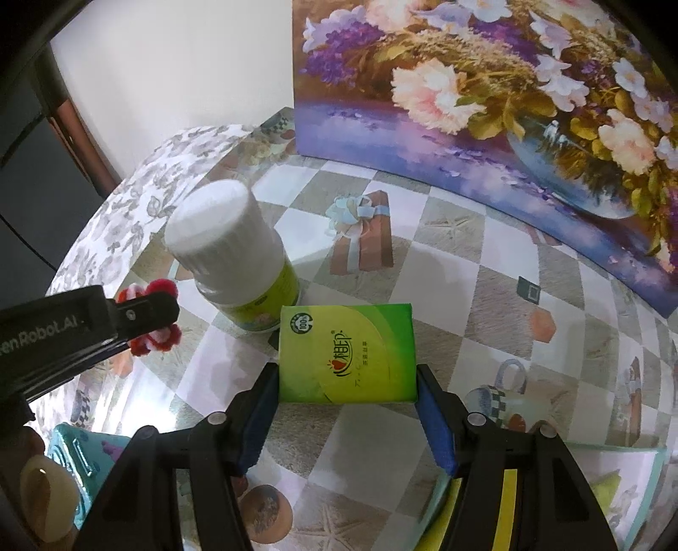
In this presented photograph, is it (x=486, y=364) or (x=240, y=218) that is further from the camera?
(x=486, y=364)

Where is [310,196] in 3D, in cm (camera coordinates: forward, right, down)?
(24.5, -3.3, -10.3)

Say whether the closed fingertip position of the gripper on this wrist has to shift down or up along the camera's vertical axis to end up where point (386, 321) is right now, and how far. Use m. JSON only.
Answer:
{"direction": "up", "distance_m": 0.026}

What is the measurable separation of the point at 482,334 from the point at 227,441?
0.174 meters

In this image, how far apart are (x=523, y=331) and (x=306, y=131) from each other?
29.5 centimetres

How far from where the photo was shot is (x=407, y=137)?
213 millimetres

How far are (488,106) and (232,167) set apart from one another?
0.913 feet

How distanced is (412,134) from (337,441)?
264mm

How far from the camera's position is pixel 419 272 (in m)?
0.197

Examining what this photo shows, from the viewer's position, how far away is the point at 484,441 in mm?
62

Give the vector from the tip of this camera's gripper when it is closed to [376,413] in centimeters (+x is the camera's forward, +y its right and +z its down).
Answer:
(2.6, 2.0, 3.7)

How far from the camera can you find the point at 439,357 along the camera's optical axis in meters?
0.167

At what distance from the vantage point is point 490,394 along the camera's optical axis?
0.151 m

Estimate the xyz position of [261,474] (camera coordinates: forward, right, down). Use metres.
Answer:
(0.140, -0.055, 0.118)

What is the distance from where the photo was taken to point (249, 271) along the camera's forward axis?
0.122 metres

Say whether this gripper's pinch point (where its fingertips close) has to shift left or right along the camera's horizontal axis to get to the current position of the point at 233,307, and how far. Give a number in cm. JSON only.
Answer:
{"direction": "left", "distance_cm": 6.2}

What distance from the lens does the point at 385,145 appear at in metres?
0.229

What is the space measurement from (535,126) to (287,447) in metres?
0.320

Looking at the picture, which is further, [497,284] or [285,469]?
[497,284]

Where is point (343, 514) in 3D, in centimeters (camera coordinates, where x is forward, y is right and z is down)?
(12.5, 0.0, 13.9)

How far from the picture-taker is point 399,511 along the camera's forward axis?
0.123m

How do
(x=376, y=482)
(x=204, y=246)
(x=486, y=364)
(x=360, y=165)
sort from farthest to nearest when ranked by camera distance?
(x=360, y=165), (x=486, y=364), (x=376, y=482), (x=204, y=246)

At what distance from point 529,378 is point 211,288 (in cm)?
21.7

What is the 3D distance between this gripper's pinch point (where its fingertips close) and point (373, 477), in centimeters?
7.9

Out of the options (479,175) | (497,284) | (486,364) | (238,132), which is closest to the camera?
(486,364)

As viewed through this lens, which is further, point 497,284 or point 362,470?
point 497,284

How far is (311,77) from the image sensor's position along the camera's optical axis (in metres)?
0.195
